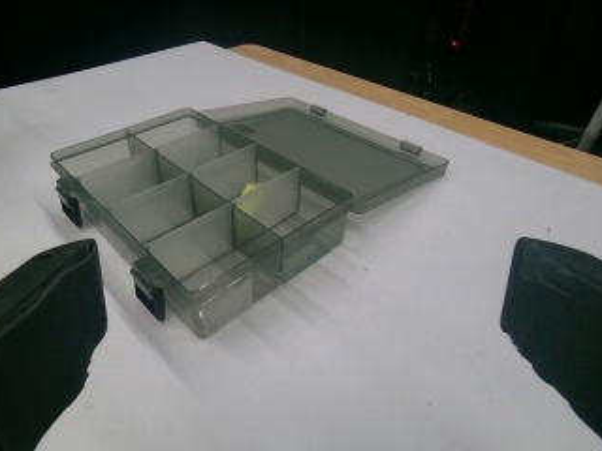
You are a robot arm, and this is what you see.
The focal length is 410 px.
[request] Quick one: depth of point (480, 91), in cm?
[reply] roughly 184.5 cm
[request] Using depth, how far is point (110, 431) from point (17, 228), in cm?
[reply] roughly 18.9 cm
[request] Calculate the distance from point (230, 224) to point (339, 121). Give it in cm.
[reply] roughly 21.7 cm
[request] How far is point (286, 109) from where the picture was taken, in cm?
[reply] roughly 44.8 cm
